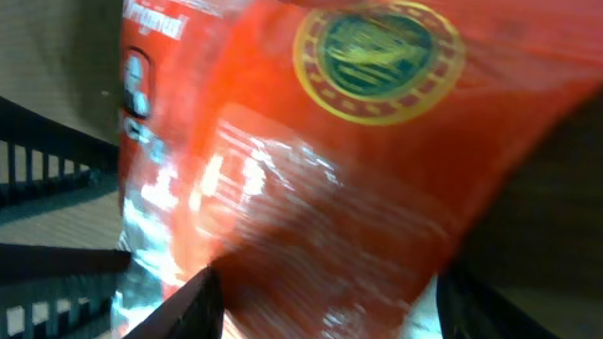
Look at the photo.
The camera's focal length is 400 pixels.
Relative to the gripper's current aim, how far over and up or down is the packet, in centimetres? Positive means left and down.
[-0.8, -5.4]

